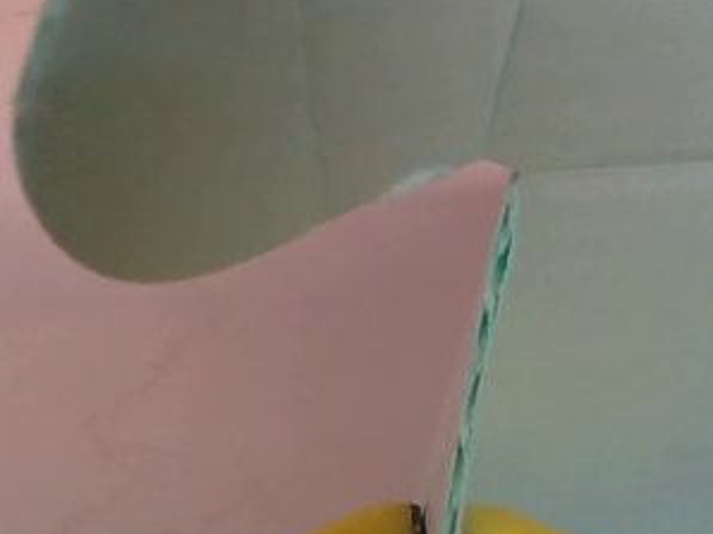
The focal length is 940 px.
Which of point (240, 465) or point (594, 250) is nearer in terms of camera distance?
point (594, 250)

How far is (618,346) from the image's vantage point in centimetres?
9.9

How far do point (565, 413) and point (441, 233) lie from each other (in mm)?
174

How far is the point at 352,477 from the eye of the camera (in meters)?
0.214

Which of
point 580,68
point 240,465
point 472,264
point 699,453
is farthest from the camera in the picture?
point 472,264

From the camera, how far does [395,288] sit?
259 mm

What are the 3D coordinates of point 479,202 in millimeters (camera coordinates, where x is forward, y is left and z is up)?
(290, -38, 20)

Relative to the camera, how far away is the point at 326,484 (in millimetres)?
213

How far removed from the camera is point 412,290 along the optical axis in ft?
0.848

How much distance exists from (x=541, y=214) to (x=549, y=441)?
0.119 feet

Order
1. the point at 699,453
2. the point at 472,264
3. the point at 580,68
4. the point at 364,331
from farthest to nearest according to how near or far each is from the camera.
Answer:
1. the point at 472,264
2. the point at 364,331
3. the point at 699,453
4. the point at 580,68

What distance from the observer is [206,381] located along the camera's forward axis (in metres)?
0.230

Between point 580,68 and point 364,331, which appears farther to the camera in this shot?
point 364,331

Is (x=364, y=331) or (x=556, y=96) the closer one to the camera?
(x=556, y=96)

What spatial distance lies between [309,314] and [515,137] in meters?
0.178

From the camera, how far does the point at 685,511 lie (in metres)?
0.131

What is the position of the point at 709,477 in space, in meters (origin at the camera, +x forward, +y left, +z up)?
(0.127, -0.048, -0.029)

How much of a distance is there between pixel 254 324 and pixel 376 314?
0.032 metres

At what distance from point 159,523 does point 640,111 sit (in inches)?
6.18

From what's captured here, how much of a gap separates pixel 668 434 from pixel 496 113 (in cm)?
6.2

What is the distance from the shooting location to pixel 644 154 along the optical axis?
0.260ft

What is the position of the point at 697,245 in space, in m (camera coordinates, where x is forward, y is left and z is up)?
(0.091, -0.034, 0.002)

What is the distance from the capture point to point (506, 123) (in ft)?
0.235
